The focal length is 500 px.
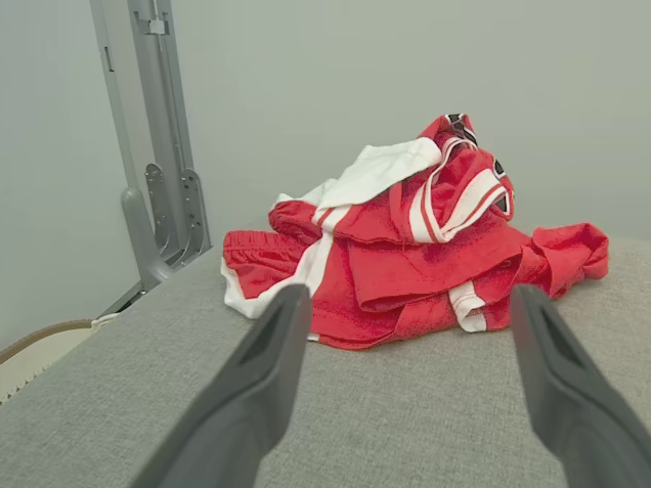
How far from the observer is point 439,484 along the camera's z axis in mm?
216

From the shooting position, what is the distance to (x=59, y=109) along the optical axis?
0.70 m

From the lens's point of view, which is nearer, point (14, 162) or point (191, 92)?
point (14, 162)

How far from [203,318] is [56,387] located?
8.9cm

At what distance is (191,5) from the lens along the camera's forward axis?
783mm

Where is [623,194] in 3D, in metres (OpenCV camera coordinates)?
(0.426, -0.072, 0.669)

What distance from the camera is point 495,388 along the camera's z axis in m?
0.26

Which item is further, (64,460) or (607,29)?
(607,29)

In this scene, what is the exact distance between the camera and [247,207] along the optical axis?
910 millimetres

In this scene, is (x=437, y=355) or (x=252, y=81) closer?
(x=437, y=355)

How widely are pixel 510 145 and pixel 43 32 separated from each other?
617 millimetres

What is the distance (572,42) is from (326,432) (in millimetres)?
598

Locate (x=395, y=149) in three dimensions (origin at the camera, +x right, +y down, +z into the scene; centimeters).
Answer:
(5.9, -7.8, 41.7)

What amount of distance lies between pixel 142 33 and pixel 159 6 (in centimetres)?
4.6

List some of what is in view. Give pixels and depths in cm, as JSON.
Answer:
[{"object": "garment", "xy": [405, 250], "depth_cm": 32.9}]

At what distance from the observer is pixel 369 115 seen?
754 mm

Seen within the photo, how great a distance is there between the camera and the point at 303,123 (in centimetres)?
79.9

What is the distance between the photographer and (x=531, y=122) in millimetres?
673
